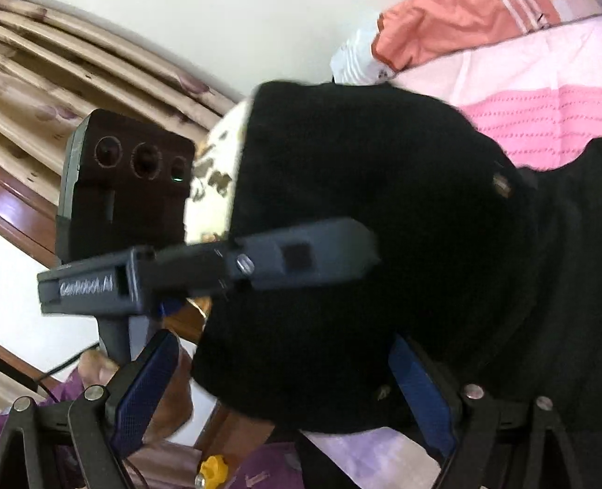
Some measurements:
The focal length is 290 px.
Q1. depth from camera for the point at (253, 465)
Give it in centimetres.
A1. Somewhere near 26.9 cm.

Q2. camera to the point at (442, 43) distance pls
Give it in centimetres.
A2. It's roughly 33.1 cm from the lens.

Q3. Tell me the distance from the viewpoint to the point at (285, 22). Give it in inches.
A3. Somewhere near 23.0 in.

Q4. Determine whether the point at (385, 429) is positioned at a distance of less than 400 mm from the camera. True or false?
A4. true

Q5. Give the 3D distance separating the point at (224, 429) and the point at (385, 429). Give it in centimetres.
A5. The distance is about 134.1 cm.

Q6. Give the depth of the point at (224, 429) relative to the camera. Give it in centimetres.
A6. It's about 118.0 cm away.

